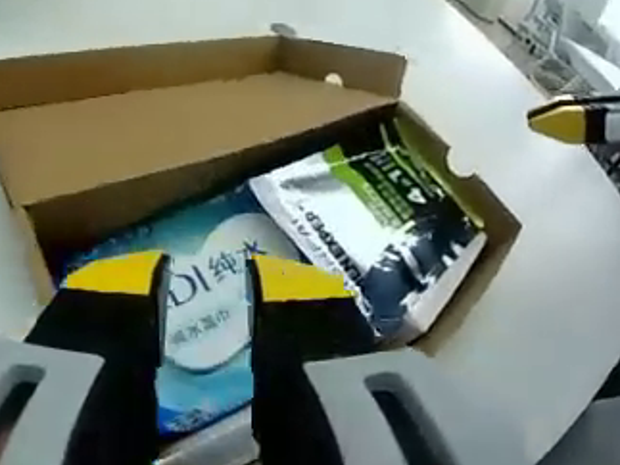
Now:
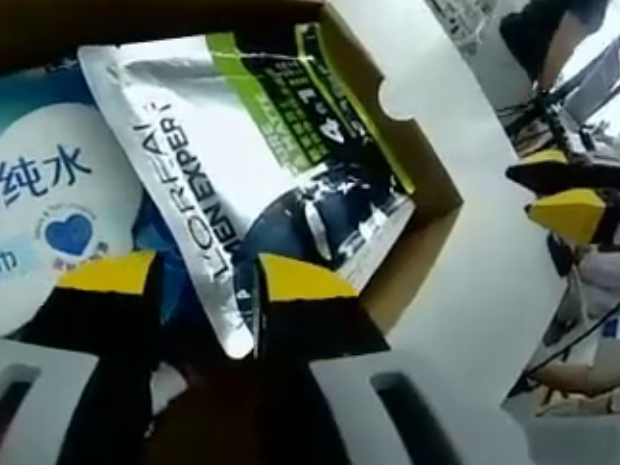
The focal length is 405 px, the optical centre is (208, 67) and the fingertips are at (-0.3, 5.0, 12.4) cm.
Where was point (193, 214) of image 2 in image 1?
[333, 267]
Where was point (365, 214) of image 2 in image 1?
[447, 248]
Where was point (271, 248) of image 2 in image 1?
[383, 280]
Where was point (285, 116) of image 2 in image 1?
[382, 194]
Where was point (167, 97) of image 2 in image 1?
[306, 198]
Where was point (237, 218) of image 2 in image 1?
[360, 265]
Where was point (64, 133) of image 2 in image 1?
[246, 233]
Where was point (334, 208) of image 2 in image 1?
[423, 248]
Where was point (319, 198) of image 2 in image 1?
[412, 244]
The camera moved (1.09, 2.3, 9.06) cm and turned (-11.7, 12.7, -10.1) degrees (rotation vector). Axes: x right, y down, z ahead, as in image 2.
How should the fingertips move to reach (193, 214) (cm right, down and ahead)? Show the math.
Match in image 1: (333, 267)
Lens distortion: too large to triangulate
Depth by eye ≈ 12.7 cm
Right of the camera ≈ -0.5 cm
Down from the camera ≈ 4.8 cm
Offset = (right, down, depth) − fingertips = (-0.5, 4.8, 12.7) − (-0.3, 5.0, 12.4) = (-0.2, -0.2, 0.3) cm
If I closed now, would that point be between the fingertips? yes
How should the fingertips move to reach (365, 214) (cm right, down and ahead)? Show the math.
Match in image 1: (447, 248)
Lens distortion: too large to triangulate
Depth by eye ≈ 17.2 cm
Right of the camera ≈ 7.4 cm
Down from the camera ≈ 6.9 cm
Offset = (right, down, depth) − fingertips = (7.4, 6.9, 17.2) − (-0.3, 5.0, 12.4) = (7.7, 1.9, 4.8) cm
If I closed now, would that point be between the fingertips? no
